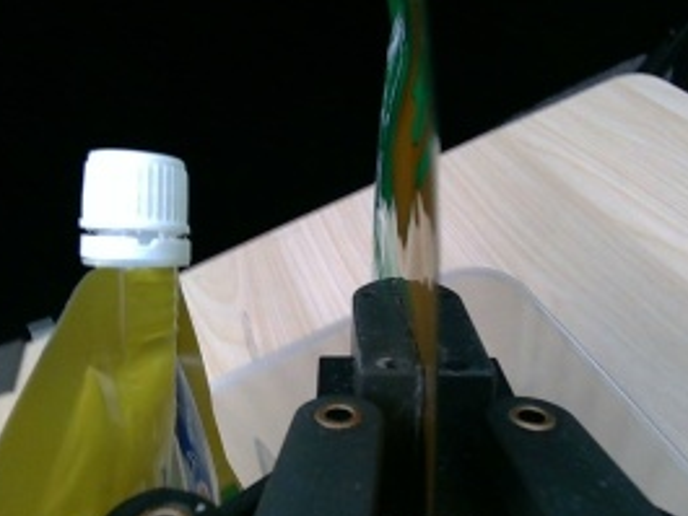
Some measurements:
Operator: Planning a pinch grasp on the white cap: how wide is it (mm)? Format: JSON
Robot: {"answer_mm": 18}
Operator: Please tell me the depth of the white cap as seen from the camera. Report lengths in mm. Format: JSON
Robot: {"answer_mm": 104}
